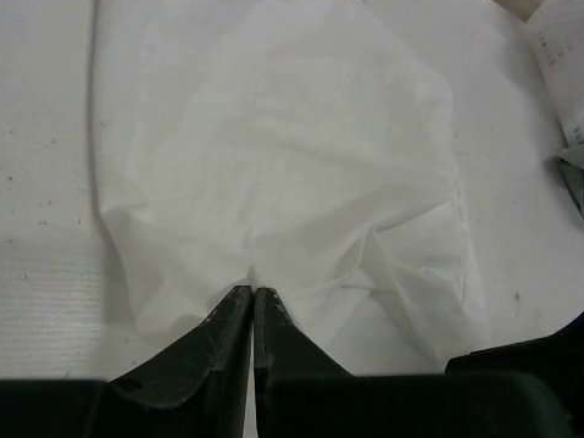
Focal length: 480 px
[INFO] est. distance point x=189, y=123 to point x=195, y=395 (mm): 233
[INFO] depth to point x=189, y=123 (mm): 278
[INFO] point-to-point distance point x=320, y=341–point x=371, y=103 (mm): 213
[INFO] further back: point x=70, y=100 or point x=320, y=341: point x=320, y=341
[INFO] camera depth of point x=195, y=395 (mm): 63
